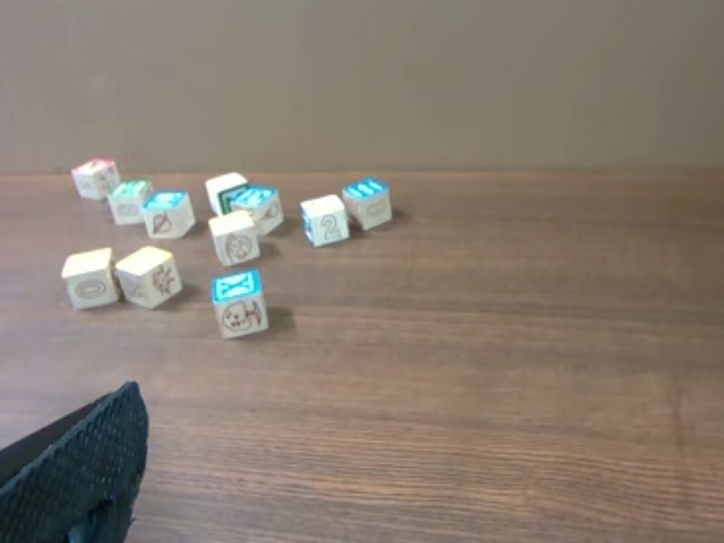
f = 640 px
Along the gripper's pointing direction, would the small wooden cube at (148, 272) lie beyond a 0.19 m advance? Write 1 for yes and 0 for no.
1
How much lateral travel brings the tool tip in line with the small wooden cube at (148, 272)?
left 0.217 m
